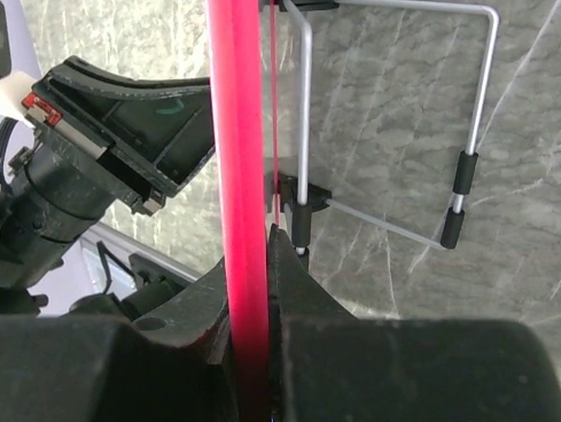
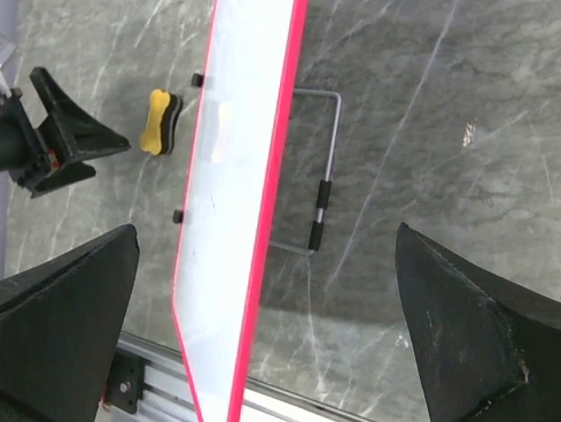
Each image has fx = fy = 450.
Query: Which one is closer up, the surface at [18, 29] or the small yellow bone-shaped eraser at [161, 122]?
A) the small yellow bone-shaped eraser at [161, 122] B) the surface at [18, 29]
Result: A
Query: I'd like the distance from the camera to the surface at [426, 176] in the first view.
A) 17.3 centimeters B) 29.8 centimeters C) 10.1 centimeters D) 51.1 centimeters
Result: B
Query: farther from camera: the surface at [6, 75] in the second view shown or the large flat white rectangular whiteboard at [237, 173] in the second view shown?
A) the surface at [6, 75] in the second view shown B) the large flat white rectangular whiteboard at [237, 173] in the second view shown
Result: A
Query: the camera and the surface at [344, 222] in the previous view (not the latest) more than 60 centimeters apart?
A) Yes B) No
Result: B
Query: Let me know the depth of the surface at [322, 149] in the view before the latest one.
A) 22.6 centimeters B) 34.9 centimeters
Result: B
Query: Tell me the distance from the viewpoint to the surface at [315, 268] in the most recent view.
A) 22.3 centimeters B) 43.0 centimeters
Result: B
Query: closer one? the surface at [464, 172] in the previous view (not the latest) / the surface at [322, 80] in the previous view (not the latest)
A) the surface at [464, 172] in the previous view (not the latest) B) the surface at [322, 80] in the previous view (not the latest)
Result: A
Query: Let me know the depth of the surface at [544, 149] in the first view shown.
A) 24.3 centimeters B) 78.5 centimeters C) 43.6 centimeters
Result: A
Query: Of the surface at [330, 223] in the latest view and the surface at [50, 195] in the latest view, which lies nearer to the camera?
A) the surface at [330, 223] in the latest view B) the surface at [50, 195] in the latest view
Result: A
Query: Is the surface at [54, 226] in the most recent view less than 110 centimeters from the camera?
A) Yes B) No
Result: A
